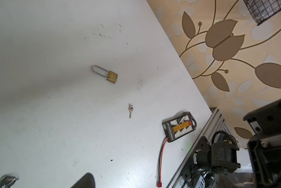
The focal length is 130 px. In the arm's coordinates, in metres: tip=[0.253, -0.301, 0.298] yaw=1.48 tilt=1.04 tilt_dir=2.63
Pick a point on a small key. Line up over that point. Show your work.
Small key: at (130, 110)
Where the gripper would land: (83, 176)
Error right in the image ≈ 0.099 m
Error up in the image ≈ 0.169 m
Image right, in the arm's axes = (cos(yaw), sin(yaw)) = (cos(1.48), sin(1.48)) = (0.091, 0.996)
Image up, in the arm's axes = (-sin(yaw), cos(yaw)) = (-0.996, 0.091)
Move = error right × image right + error up × image up = 0.099 × (0.091, 0.996) + 0.169 × (-0.996, 0.091) = (-0.159, 0.114) m
New position = tip + move = (0.253, -0.301) + (-0.159, 0.114) = (0.094, -0.187) m
Distance to move = √((-0.159)² + 0.114²) = 0.196 m
Lined up already (within 0.02 m)? 0.196 ≥ 0.02, so no
